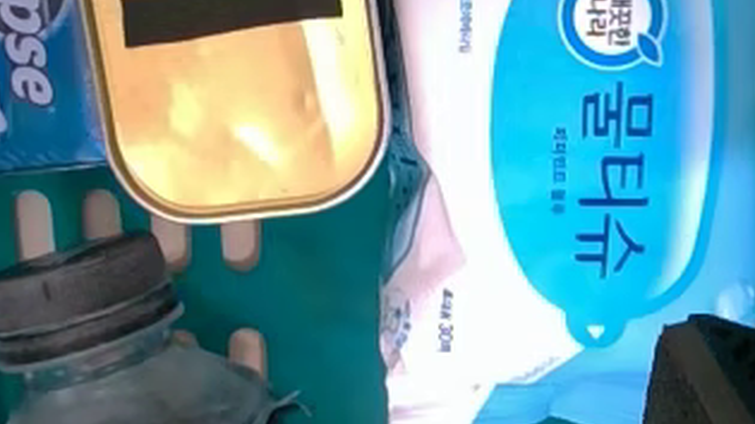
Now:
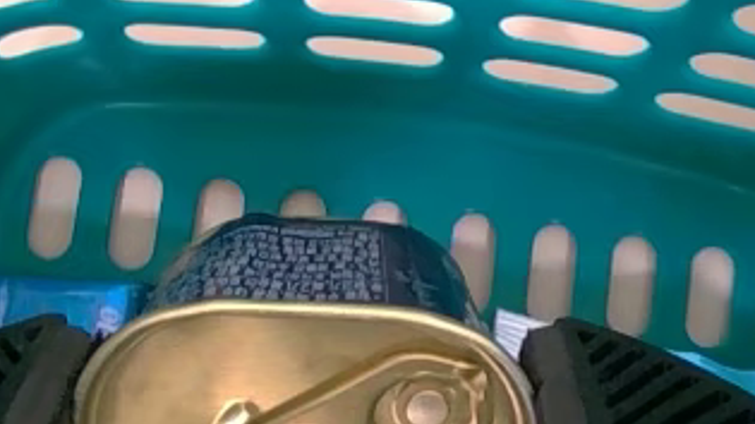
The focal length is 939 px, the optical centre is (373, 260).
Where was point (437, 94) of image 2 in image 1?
out of view
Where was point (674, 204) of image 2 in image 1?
out of view
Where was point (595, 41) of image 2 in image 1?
out of view
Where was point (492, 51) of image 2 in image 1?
out of view
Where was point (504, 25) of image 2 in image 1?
out of view
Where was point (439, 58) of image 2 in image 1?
out of view
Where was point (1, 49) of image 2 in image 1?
out of view
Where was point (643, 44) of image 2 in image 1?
out of view
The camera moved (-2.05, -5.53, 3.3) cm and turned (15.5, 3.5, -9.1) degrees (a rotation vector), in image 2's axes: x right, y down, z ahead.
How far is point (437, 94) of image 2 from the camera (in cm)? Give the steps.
Match in image 1: out of view, so can't triangulate
Depth ≈ 19.5 cm
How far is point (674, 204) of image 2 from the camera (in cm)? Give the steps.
Match in image 1: out of view, so can't triangulate
Depth ≈ 20.9 cm
